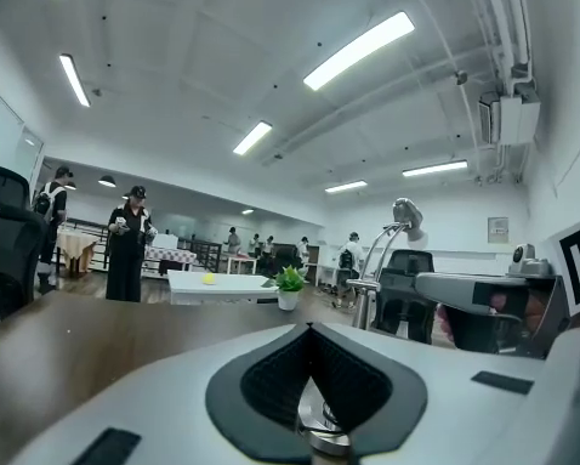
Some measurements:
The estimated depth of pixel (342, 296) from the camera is 143.4 inches.
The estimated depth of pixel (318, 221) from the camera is 225.8 inches.
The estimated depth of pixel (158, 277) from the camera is 154.0 inches.
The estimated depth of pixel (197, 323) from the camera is 23.2 inches.
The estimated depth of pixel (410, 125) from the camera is 99.7 inches.
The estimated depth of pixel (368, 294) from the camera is 9.6 inches.
